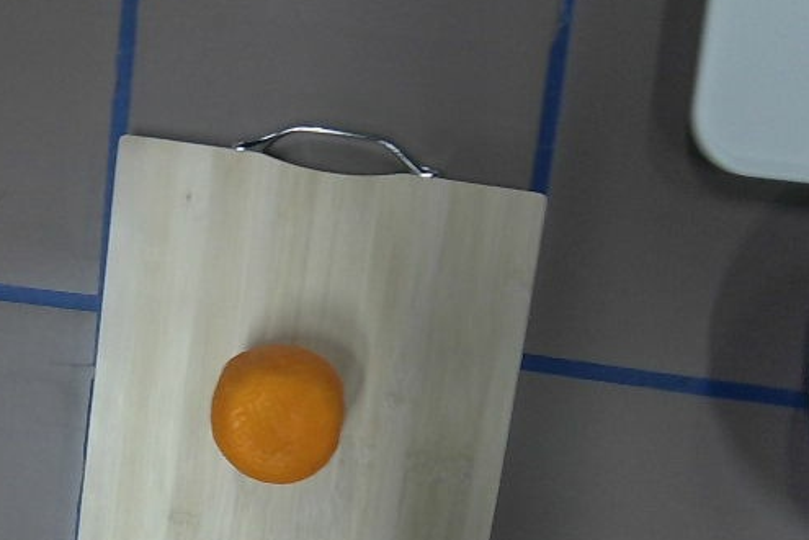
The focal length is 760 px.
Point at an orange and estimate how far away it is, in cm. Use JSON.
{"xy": [278, 405], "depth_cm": 37.1}
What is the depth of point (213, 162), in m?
0.42
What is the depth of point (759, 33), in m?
0.41
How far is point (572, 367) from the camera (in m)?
0.44
